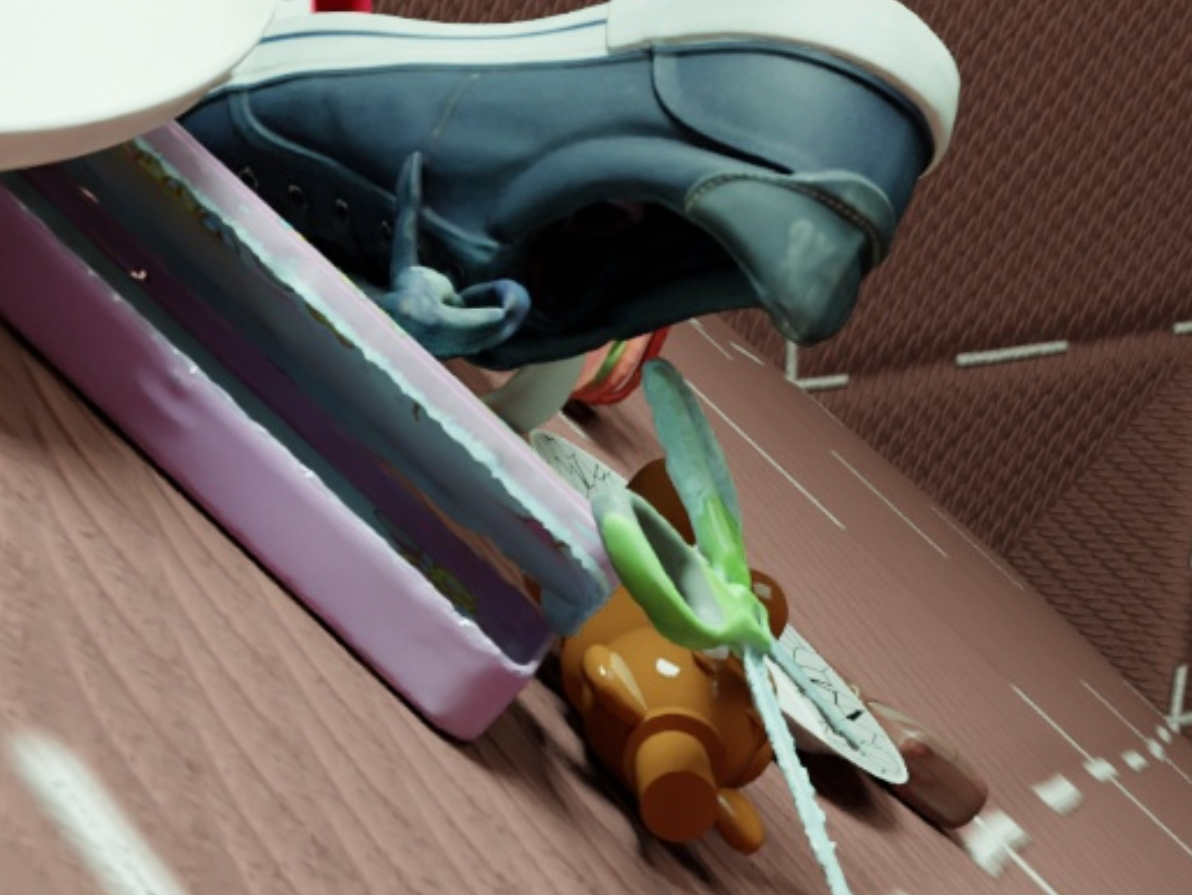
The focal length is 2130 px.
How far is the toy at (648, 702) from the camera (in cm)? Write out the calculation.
Edge pixels: (591, 615), (761, 847)
Physical size ≈ 7.7 cm
Size in the image = √((761 - 591)² + (847 - 615)²) = 288 px
Distance from the camera = focal length · physical size / size in the image = 2130 · 7.7 / 288 = 56.9 cm
